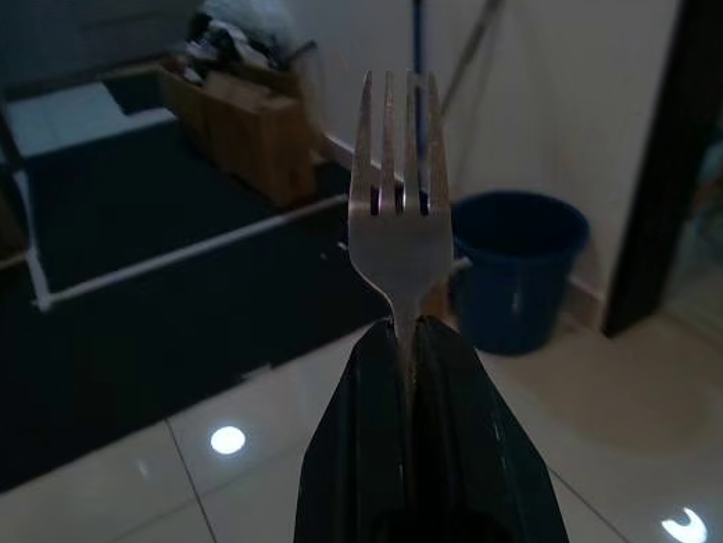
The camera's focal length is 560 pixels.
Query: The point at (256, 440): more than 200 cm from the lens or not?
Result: No.
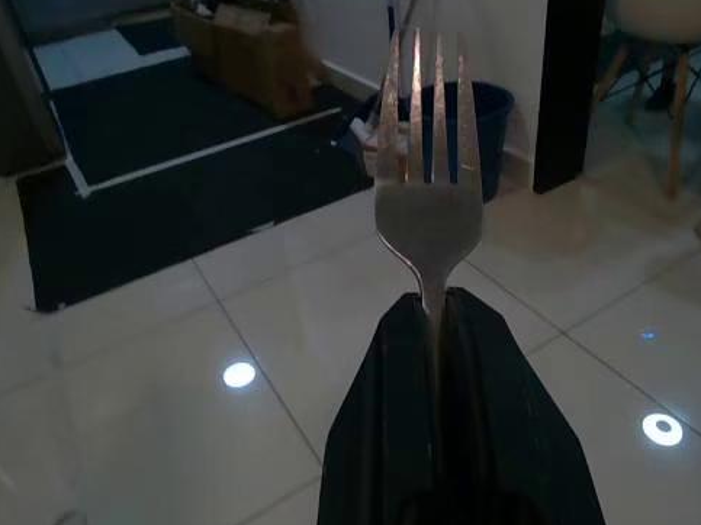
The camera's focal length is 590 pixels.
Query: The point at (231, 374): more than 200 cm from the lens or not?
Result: No.
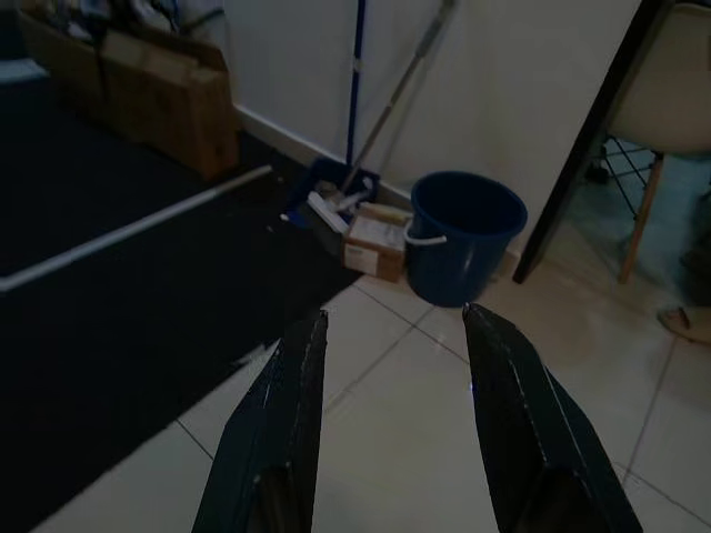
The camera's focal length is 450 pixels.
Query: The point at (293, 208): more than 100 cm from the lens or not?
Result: Yes.
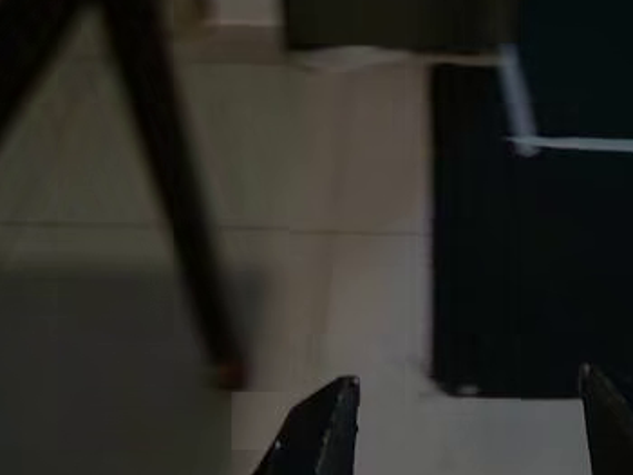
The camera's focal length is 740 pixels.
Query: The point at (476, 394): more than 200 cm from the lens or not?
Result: No.
